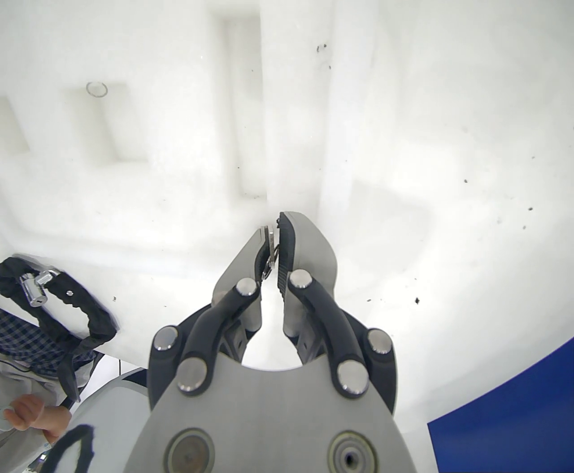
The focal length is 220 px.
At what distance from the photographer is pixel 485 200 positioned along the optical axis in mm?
136

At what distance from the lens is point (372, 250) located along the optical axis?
173 mm

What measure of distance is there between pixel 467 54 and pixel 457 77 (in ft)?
0.04

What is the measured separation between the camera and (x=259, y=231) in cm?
12.4

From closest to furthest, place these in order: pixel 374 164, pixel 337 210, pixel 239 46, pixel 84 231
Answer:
pixel 239 46 → pixel 374 164 → pixel 337 210 → pixel 84 231

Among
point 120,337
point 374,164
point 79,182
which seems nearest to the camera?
point 374,164

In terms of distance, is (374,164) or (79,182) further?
(79,182)

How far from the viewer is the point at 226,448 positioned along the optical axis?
0.04 metres

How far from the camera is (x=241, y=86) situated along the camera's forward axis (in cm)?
12.5

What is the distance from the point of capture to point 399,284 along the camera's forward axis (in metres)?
0.19

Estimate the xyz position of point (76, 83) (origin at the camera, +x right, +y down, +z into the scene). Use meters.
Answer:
(-0.136, -0.095, 0.131)

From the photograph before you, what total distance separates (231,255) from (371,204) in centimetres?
13.0

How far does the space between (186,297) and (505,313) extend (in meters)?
0.33

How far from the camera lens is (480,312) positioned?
18.7 cm

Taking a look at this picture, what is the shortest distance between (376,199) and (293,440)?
0.14 meters

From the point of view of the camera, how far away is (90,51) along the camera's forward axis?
117mm

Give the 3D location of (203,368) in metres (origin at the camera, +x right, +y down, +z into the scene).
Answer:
(-0.021, 0.039, 0.056)

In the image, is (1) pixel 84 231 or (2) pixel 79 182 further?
(1) pixel 84 231

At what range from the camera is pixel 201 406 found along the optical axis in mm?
50

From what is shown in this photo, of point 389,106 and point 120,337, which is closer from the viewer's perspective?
point 389,106

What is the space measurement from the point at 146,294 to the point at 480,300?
356mm

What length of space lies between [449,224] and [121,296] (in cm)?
36.6

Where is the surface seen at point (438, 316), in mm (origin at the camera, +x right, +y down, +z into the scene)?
(154, 89, 198)
